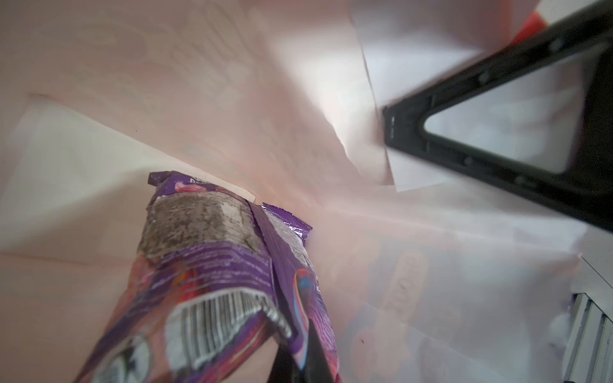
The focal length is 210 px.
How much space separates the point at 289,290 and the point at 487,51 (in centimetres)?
10.7

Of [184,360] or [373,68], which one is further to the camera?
[373,68]

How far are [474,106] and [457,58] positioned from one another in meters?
0.017

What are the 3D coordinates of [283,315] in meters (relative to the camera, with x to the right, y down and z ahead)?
(-0.005, 0.036, 0.072)

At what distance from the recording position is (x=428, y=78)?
85mm

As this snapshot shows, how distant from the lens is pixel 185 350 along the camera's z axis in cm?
5.6

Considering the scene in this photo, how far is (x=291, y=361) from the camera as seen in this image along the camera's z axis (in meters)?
0.066

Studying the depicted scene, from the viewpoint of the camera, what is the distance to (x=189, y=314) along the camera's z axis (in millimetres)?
61

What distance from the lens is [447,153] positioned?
91 millimetres

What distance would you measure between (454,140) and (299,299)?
88 mm

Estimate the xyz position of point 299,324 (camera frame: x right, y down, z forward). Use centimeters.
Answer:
(0.1, 4.1, 7.5)

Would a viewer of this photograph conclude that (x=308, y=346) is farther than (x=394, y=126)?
No

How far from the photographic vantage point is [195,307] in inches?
2.46

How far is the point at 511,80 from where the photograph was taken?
2.83 inches

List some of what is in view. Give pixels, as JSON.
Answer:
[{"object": "purple packet", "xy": [215, 265]}]

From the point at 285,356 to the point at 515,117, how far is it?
0.109 meters

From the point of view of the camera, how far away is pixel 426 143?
9.3 cm
